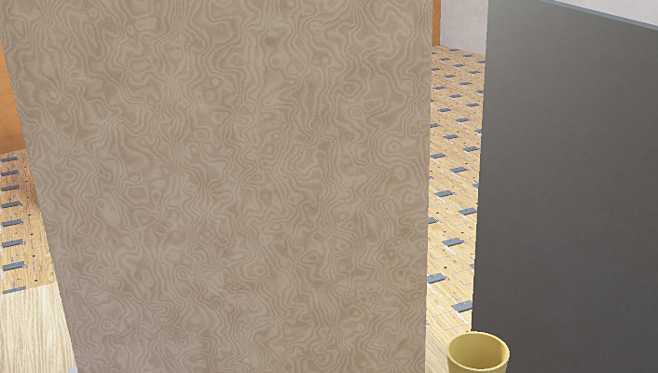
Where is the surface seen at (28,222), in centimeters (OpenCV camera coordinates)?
(-111.6, 13.3, 271.0)

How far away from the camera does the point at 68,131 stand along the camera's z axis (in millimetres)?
381

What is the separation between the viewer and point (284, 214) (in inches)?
15.71

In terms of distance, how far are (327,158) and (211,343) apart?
141 mm

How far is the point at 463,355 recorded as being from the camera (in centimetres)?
82.7

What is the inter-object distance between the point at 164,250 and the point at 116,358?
3.32 inches

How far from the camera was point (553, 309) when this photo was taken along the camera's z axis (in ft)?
4.042

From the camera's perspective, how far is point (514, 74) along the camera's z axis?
120.6 centimetres

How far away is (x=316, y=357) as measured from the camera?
0.440 m

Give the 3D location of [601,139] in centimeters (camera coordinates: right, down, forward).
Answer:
(39.8, -6.9, 103.9)

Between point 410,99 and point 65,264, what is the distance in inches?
8.54

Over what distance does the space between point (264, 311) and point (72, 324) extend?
115mm

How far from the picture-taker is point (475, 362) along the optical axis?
2.727 feet

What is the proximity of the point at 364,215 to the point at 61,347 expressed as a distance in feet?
2.312

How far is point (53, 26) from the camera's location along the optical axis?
1.175ft

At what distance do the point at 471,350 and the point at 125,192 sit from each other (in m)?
0.545

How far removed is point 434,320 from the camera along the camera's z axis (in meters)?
2.041

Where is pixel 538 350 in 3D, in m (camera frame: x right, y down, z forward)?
(0.381, 0.298, 1.299)
